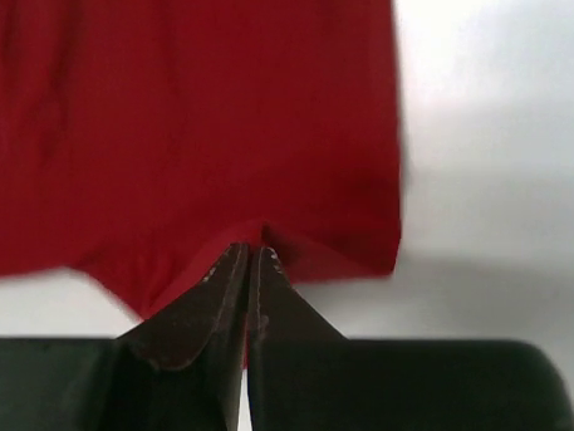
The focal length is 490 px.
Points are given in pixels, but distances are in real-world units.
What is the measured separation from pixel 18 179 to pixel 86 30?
0.113 meters

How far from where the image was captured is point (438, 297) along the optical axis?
230 millimetres

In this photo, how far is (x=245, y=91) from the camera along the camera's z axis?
0.769 ft

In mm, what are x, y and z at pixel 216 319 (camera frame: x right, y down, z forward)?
(-13, 19, 89)

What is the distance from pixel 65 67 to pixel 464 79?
21.2 centimetres

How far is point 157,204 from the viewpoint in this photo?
0.274 meters

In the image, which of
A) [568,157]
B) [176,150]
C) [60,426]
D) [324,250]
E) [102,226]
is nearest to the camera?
[60,426]

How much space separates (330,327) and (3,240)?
323 mm

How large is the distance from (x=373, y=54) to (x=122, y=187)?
0.159m

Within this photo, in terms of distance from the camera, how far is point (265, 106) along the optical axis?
232 millimetres

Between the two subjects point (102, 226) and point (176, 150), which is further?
point (102, 226)

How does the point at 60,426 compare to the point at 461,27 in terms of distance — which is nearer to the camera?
the point at 60,426

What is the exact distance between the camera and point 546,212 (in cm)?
20.2

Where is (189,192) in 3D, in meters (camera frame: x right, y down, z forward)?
(-0.053, -0.012, 0.262)

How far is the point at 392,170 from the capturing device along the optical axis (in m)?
0.219

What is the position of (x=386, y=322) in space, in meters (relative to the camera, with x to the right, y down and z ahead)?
(0.049, 0.053, 0.245)

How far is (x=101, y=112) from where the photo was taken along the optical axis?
0.272 m

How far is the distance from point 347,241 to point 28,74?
0.694ft

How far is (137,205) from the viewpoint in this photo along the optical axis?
0.279 meters

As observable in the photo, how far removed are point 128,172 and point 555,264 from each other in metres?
0.217

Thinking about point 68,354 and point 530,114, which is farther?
point 530,114

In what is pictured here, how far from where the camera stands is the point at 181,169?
0.854 ft

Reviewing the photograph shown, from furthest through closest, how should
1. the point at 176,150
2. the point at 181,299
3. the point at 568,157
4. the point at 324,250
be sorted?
1. the point at 176,150
2. the point at 324,250
3. the point at 568,157
4. the point at 181,299
